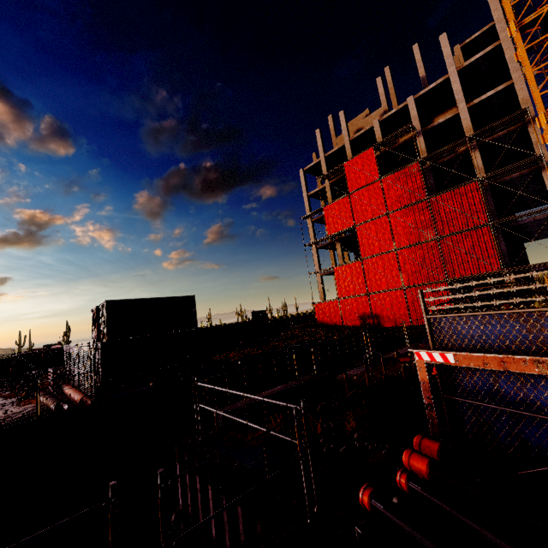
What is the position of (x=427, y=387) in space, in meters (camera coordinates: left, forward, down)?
(-2.15, 3.84, 1.59)

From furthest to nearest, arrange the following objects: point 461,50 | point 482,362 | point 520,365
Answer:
point 461,50 → point 482,362 → point 520,365

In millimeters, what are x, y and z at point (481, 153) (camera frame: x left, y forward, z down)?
(-20271, 26750, -11745)

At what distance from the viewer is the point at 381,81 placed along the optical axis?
35.9 meters

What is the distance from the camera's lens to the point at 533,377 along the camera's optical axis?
3.04 meters

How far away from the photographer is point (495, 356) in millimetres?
3045

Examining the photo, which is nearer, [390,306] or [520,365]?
[520,365]

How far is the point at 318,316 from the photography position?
35844 millimetres

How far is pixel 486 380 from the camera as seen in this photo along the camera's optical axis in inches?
137

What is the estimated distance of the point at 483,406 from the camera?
3525 millimetres

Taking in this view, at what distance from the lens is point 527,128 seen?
76.7ft

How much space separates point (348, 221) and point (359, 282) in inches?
290

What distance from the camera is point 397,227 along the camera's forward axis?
28.4 meters

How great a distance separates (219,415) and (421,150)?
31.4 meters

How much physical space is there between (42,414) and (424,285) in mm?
28802

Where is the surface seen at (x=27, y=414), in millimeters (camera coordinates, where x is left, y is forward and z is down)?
(10241, 11398, 5860)

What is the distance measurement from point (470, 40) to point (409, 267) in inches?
1145

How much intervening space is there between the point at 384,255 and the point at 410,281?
385cm

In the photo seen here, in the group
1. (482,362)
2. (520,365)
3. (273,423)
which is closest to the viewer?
(520,365)

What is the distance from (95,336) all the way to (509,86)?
131 feet

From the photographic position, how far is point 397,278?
92.9ft

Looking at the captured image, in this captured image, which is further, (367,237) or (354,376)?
(367,237)

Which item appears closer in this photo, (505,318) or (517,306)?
(505,318)
